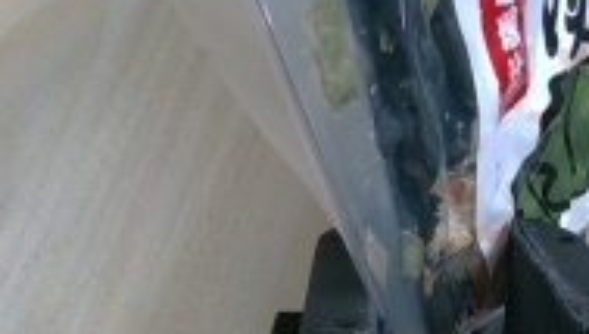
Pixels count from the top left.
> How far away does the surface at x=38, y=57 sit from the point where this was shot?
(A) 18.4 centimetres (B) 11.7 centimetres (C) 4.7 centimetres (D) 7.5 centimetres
A
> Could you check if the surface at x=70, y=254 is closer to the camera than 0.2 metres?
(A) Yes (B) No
A
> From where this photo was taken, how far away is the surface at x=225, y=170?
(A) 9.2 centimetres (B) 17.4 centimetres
B
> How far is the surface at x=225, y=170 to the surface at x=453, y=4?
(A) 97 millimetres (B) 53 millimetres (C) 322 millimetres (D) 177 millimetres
A
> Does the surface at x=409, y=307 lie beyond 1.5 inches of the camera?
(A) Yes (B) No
A
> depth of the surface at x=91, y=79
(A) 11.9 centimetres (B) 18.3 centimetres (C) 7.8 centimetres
B
